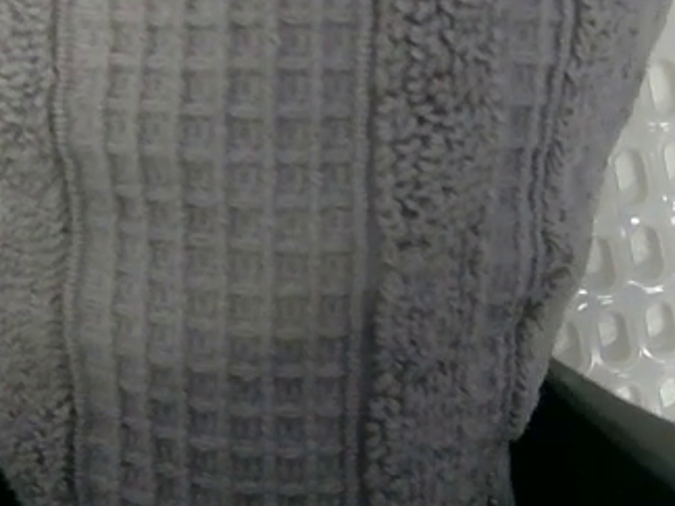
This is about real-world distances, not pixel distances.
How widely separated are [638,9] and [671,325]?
0.359 feet

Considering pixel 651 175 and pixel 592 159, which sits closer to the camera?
pixel 592 159

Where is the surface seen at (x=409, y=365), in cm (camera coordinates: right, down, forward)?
(0.7, 1.1, 8.2)

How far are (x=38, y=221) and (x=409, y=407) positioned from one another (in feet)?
0.135

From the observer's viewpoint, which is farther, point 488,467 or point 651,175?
point 651,175

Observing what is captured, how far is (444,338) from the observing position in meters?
0.082

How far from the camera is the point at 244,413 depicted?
0.265 feet

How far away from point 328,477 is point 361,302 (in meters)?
0.019

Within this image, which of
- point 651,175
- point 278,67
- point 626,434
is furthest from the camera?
point 651,175

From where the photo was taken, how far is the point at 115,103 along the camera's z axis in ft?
0.241

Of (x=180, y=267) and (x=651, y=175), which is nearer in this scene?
(x=180, y=267)

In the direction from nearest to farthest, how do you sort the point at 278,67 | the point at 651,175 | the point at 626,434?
the point at 278,67 < the point at 626,434 < the point at 651,175

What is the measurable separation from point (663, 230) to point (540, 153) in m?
0.104

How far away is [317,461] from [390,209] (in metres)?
0.027

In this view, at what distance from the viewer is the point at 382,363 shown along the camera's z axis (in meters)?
0.081

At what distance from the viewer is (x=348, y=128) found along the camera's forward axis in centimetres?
7.5

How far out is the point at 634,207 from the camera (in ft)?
0.565

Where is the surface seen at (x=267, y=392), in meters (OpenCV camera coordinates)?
(-0.007, 0.014, 0.080)

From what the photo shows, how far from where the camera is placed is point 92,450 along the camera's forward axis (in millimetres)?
85

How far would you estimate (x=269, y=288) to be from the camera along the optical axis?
7.8 centimetres

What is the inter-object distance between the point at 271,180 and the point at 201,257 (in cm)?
1.0

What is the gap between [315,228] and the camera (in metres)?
0.077

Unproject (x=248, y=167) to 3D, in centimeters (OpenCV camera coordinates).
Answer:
(-0.8, -0.8, 7.5)
